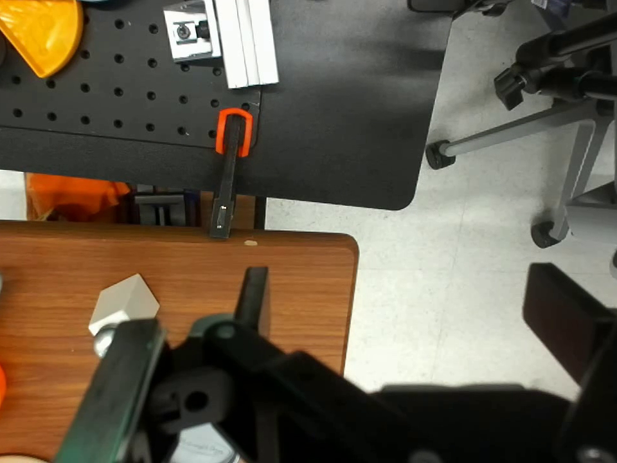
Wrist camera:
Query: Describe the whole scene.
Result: A black table with a perforated panel stands next to a brown wooden table, with a black and orange clamp-like tool at the edge of the black one. A pale block sits on the wooden table, and dark gripper parts fill the bottom of the view. To the right is a light tiled floor with the grey legs and casters of some wheeled equipment.
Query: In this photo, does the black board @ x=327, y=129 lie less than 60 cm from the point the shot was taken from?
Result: yes
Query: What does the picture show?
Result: A robot gripper's view looking down on a wooden table and a black table with various objects on them, above a pale floor.
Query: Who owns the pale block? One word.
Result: Unknown
